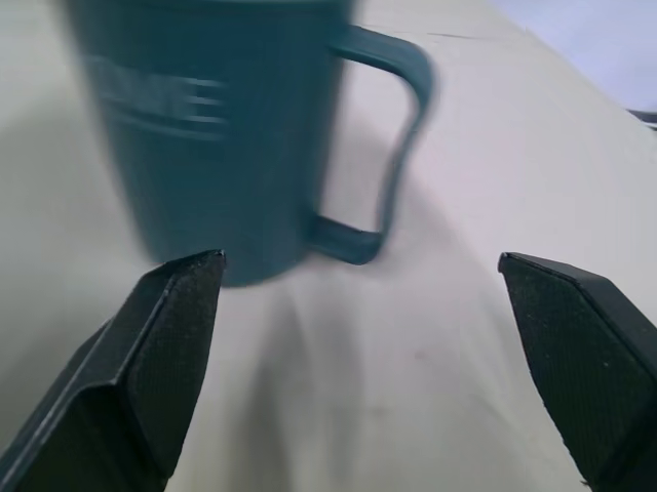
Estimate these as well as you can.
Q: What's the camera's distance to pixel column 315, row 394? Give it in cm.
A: Roughly 12.1 cm
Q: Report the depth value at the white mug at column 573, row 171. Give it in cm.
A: Not in the image
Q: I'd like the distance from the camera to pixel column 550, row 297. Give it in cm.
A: Roughly 7.8 cm
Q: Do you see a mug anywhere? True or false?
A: True
